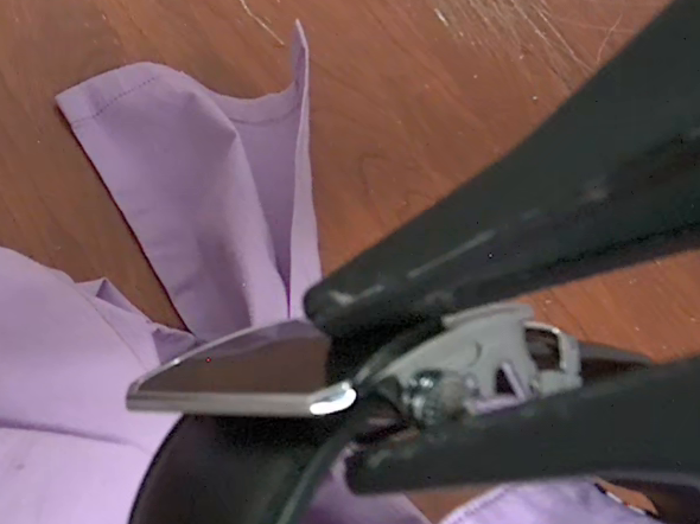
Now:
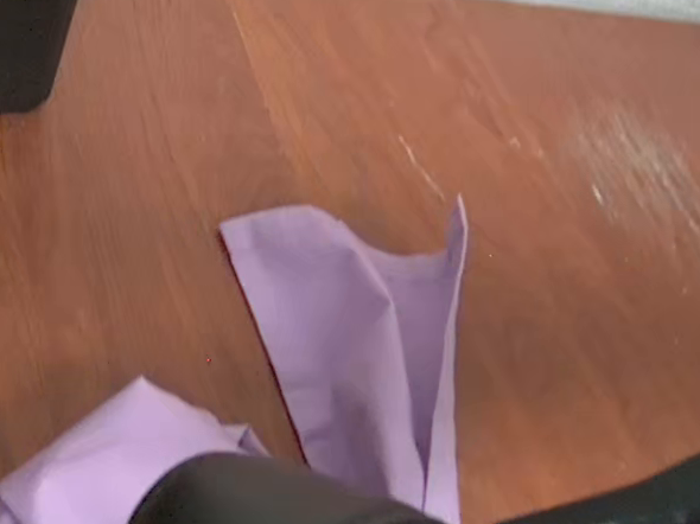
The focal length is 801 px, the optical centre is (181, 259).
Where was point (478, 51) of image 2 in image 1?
out of view
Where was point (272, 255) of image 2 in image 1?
[114, 117]
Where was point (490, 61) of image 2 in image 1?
out of view
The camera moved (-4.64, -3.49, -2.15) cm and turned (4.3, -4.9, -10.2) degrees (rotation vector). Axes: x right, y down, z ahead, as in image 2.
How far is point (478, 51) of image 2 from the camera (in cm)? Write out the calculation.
Same point in image 1: out of view, so can't triangulate
Depth ~ 64.5 cm
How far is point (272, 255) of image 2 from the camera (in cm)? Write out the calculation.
Same point in image 1: (114, 117)
Lens distortion: small, but non-square pixels can throw off triangulation
Depth ~ 44.5 cm
